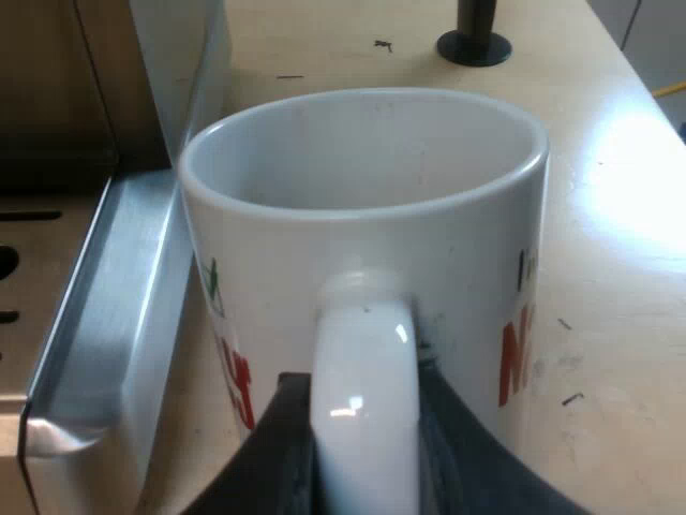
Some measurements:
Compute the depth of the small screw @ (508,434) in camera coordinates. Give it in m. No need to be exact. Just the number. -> Not in frame
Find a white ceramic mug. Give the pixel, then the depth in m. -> (364,193), 0.19 m
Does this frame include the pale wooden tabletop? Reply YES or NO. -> YES
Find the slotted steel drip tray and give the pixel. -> (34,284)
